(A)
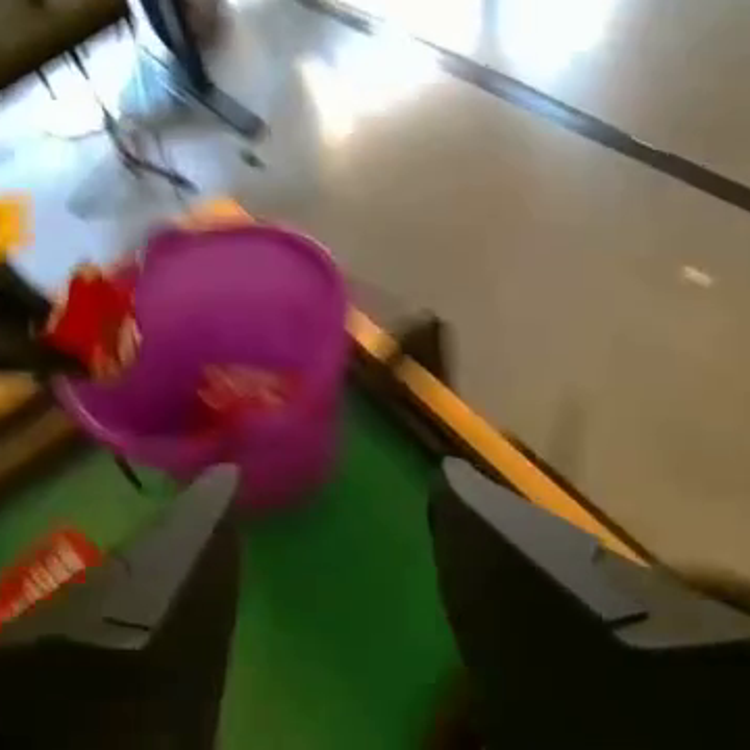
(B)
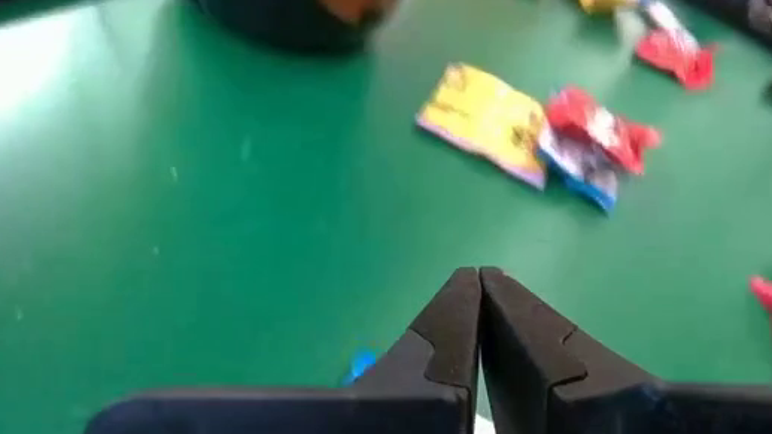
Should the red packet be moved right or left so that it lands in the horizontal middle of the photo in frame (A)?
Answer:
Right.
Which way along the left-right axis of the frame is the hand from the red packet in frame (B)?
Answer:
Left.
